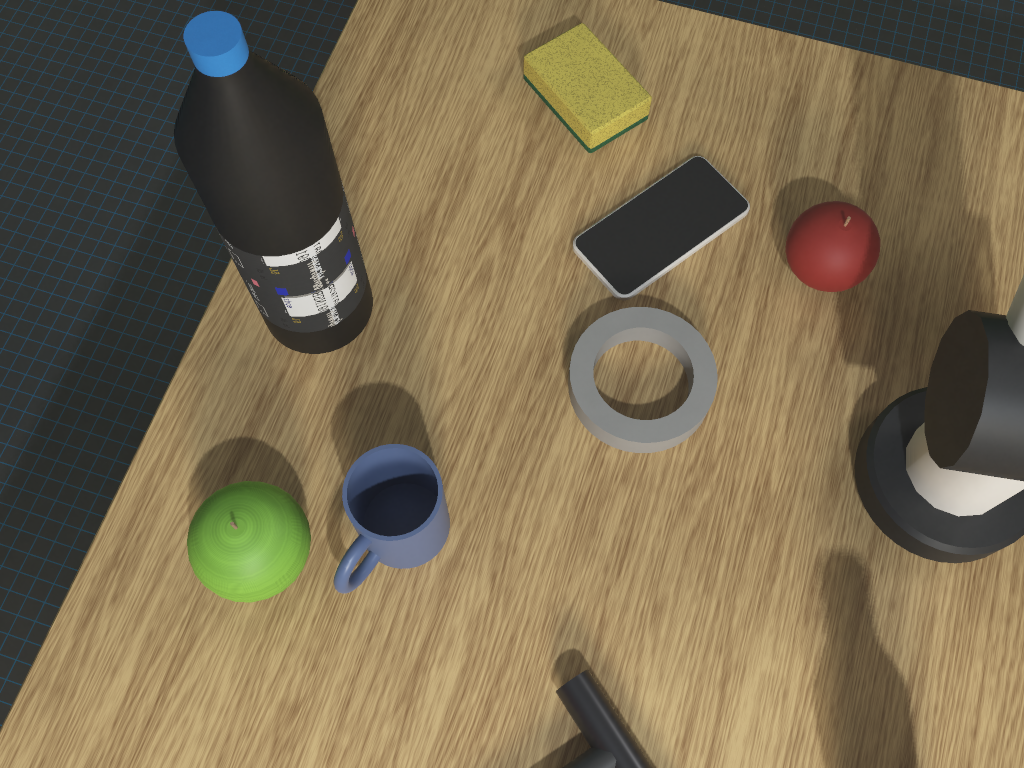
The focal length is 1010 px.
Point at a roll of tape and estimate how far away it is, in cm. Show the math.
Location: (662, 335)
Opposite edges: (571, 356), (711, 403)
Size in the image = √((711 - 571)² + (403 - 356)²) = 148 px
Physical size ≈ 11.1 cm
Depth = focal length · physical size / size in the image = 1010 · 11.1 / 148 = 75.8 cm
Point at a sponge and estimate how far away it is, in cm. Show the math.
Location: (586, 87)
Opposite edges: (548, 42), (625, 131)
Size in the image = √((625 - 548)² + (131 - 42)²) = 118 px
Physical size ≈ 10.4 cm
Depth = focal length · physical size / size in the image = 1010 · 10.4 / 118 = 89.0 cm
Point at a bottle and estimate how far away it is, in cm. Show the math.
Location: (272, 188)
Opposite edges: (208, 212), (332, 150)
Size in the image = √((332 - 208)² + (212 - 150)²) = 139 px
Physical size ≈ 8.5 cm
Depth = focal length · physical size / size in the image = 1010 · 8.5 / 139 = 61.8 cm
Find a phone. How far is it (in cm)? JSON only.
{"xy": [660, 227], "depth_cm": 83.1}
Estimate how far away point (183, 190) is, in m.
1.881
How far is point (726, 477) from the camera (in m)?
0.759
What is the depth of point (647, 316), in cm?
78.3
